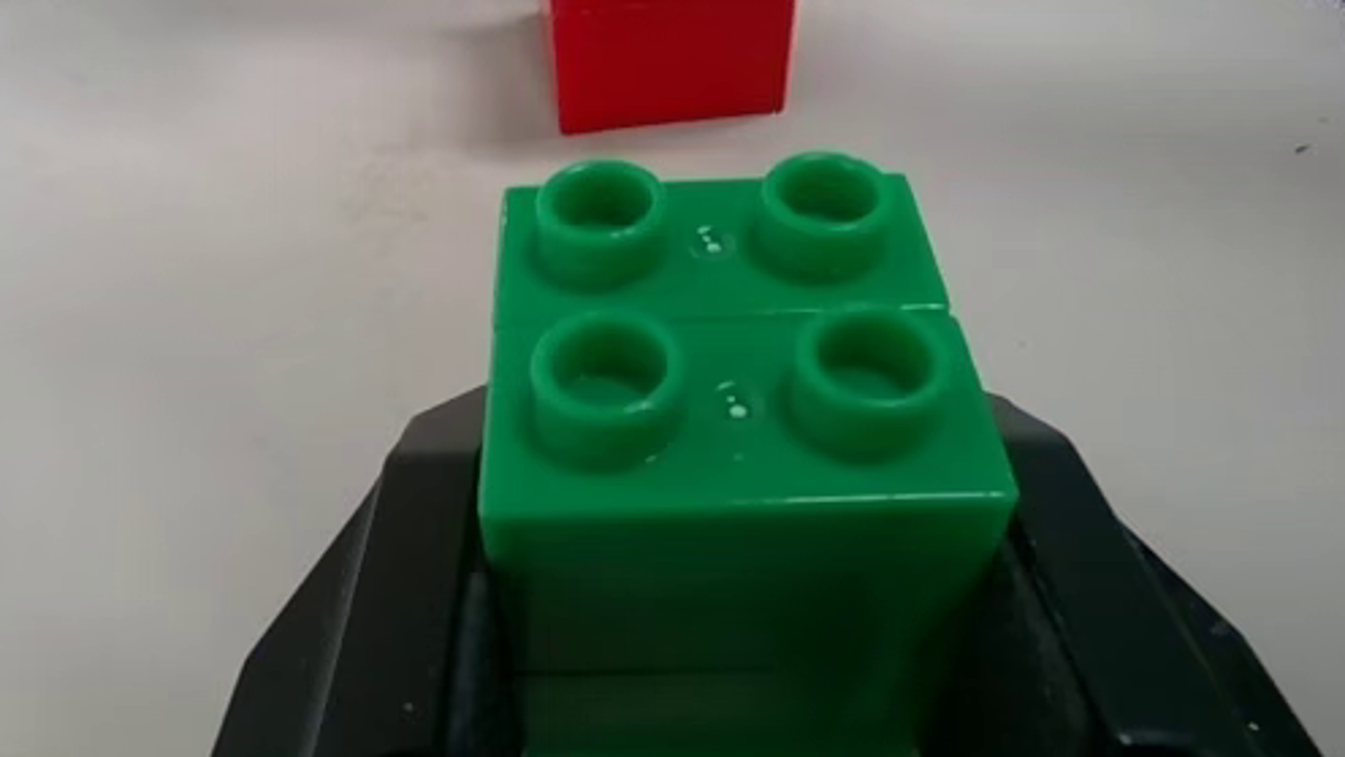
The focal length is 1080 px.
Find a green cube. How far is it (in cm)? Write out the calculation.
Position in the image: (749, 497)
Edges: (484, 476), (1005, 457)
Span in the image = sqrt((1005 - 484)^2 + (476 - 457)^2) = 521 px
Real span ≈ 3.2 cm
Distance from the camera = focal length * real span / span in the image = 1080 * 3.2 / 521 = 6.6 cm
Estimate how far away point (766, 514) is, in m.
0.064
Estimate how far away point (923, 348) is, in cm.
6.9
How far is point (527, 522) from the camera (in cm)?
6.4
